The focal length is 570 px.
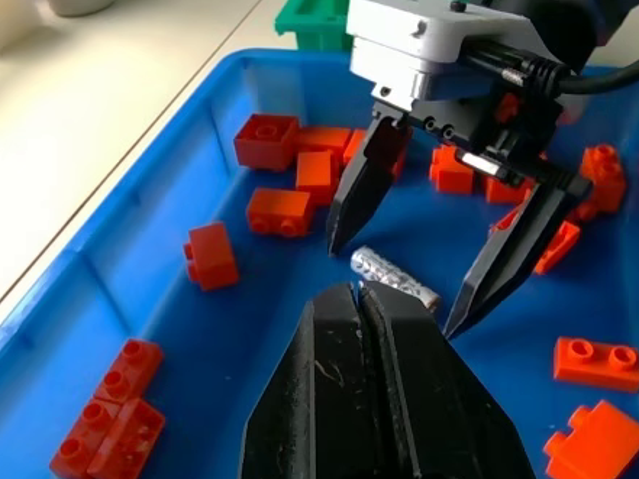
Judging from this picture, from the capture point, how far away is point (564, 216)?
0.215m

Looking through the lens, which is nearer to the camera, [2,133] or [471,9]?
[471,9]

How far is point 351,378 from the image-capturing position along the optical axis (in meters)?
0.067

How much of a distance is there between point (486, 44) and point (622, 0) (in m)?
0.078

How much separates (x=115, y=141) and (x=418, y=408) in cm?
35.8

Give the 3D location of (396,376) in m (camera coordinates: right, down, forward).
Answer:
(0.009, 0.016, 0.068)

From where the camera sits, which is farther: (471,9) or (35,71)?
(35,71)

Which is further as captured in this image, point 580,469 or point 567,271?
point 567,271

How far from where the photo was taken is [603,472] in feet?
0.575

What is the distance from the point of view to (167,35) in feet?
1.640

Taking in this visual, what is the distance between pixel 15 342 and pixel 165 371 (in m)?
0.065

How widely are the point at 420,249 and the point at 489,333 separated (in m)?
0.056

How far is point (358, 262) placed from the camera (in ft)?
0.842

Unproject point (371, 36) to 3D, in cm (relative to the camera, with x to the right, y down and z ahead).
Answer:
(1.7, -6.7, 19.2)

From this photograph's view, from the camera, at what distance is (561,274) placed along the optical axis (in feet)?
0.832

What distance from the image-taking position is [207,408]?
0.721 ft

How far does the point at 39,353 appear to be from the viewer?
0.638 feet
